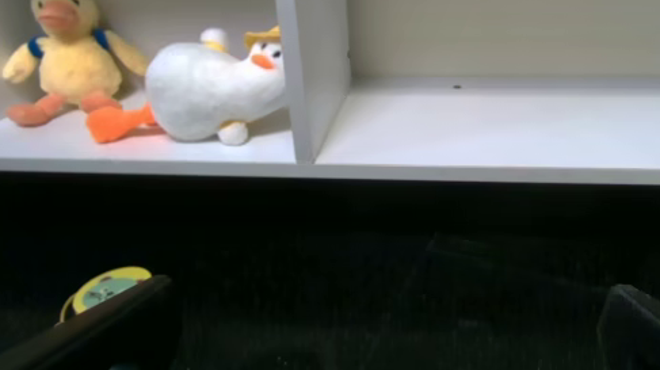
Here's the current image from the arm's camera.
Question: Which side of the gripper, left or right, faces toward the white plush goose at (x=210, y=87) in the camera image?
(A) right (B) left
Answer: B

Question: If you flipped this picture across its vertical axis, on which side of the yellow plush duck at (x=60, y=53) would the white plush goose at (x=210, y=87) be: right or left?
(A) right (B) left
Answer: B

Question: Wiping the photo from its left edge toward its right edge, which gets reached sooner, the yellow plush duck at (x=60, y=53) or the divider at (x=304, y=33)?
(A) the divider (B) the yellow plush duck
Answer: B

